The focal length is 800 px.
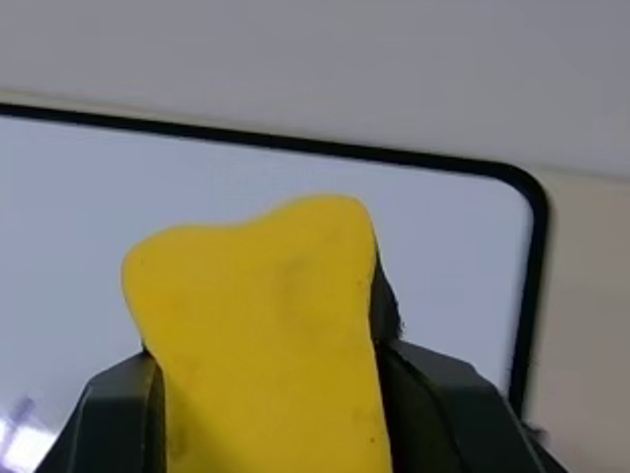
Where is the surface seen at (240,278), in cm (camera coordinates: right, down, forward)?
(-1.0, 0.5, 10.1)

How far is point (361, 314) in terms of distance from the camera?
0.097 m

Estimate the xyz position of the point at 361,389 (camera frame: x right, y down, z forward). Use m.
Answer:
(0.005, 0.017, 0.089)

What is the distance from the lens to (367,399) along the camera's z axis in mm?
89

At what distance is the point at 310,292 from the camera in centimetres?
9.9

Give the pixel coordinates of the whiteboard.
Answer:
[164,206]

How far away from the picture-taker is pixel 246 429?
0.285ft

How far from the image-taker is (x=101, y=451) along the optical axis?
0.071m

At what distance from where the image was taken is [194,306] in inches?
3.87

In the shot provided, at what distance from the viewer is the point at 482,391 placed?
0.083 metres

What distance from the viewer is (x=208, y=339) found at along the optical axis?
0.095 metres
